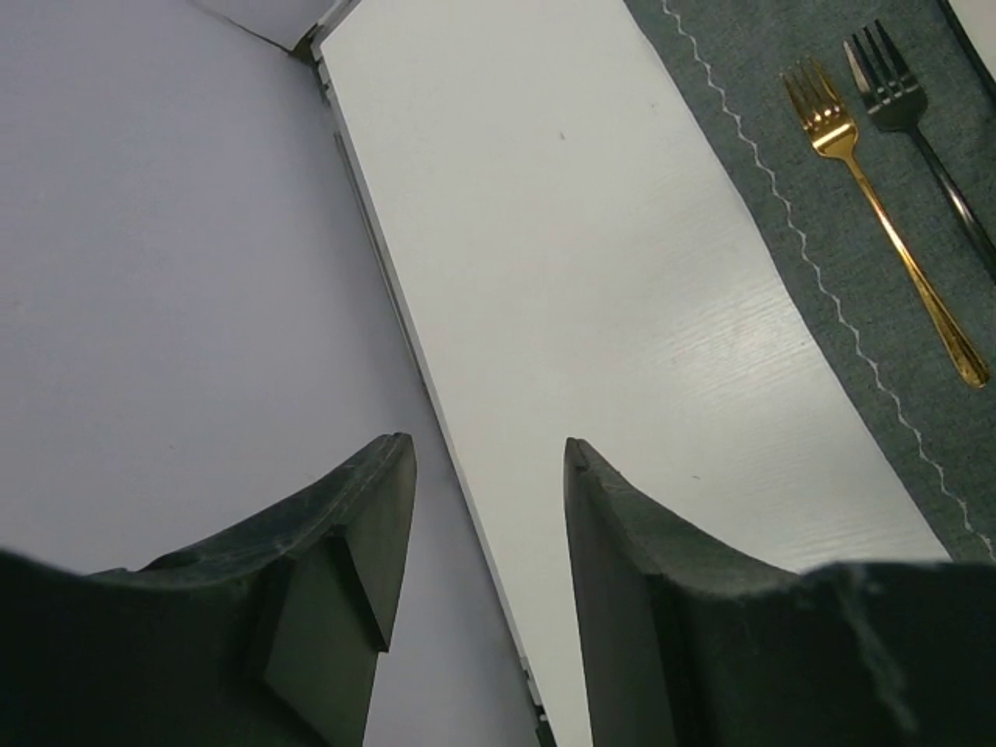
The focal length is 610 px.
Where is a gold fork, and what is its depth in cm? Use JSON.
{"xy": [828, 123], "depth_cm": 36.4}
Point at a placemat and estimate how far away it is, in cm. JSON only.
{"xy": [724, 50], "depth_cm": 39.7}
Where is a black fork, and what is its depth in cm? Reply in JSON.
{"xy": [894, 97], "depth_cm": 34.1}
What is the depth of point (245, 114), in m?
0.559
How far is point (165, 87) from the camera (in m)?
0.495
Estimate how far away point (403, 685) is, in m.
0.460
